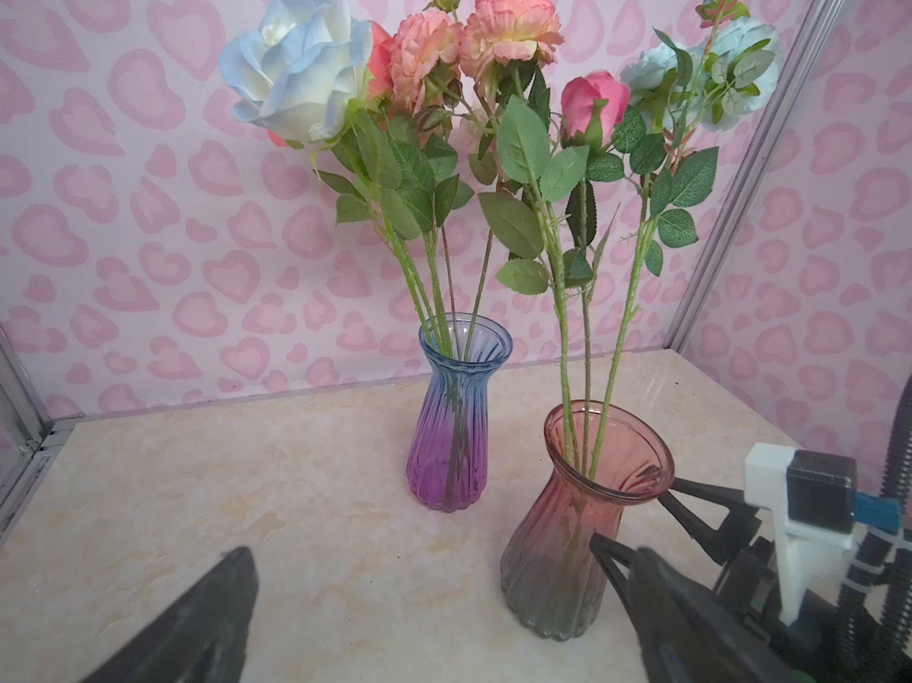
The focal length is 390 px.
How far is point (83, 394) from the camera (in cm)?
57.9
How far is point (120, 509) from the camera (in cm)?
46.1
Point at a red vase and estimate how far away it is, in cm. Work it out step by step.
Position in the image: (552, 575)
Endpoints: (516, 614), (629, 413)
Size in pixels = √((629 − 516)² + (614 − 413)²) = 231 px
Real size ≈ 22.2 cm
Depth = focal length × real size ÷ size in pixels = 390 × 22.2 ÷ 231 = 37.5 cm
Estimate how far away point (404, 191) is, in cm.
36.1
